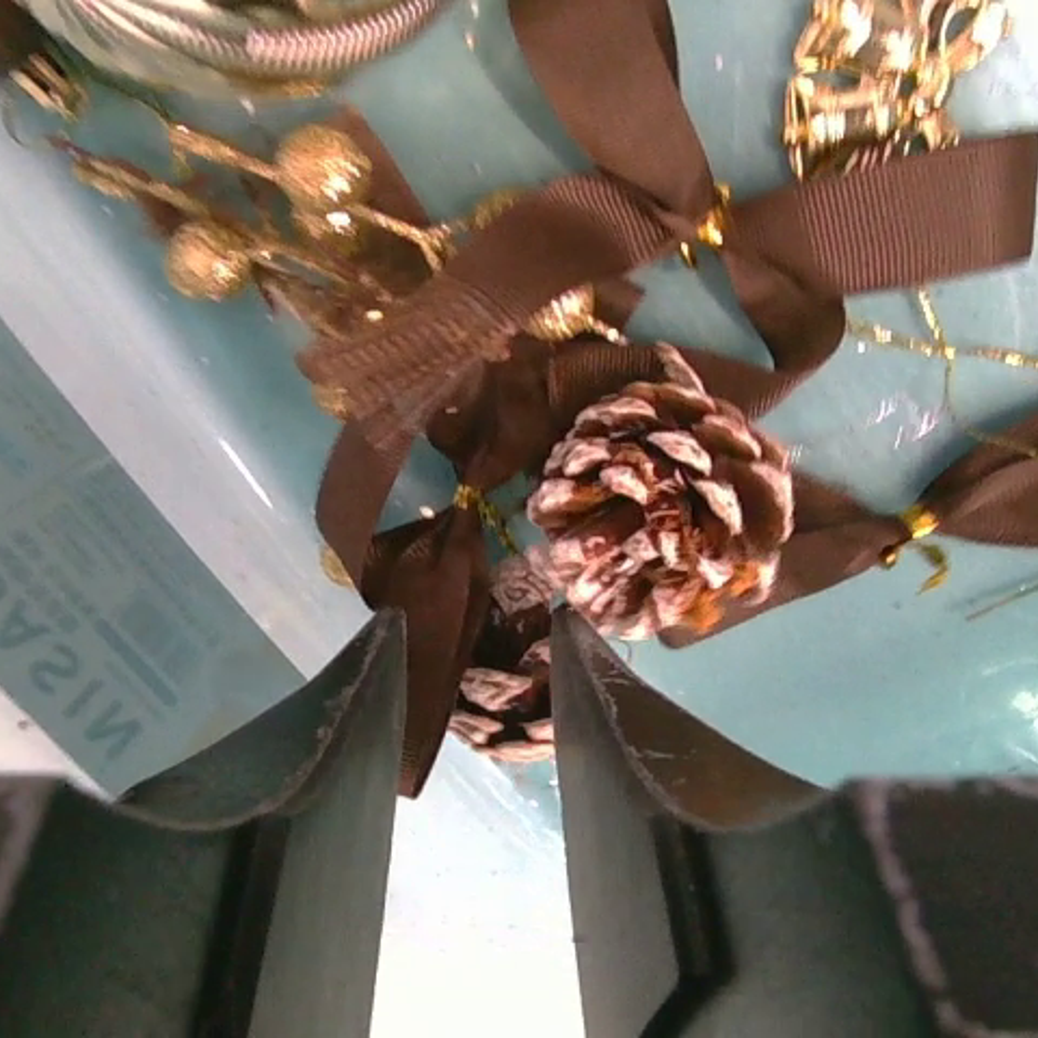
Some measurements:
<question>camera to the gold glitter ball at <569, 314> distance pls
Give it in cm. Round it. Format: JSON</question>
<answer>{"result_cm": 14}</answer>
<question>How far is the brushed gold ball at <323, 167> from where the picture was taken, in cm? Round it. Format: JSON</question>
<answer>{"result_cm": 13}</answer>
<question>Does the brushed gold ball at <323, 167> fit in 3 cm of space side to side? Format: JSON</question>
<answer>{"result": true}</answer>
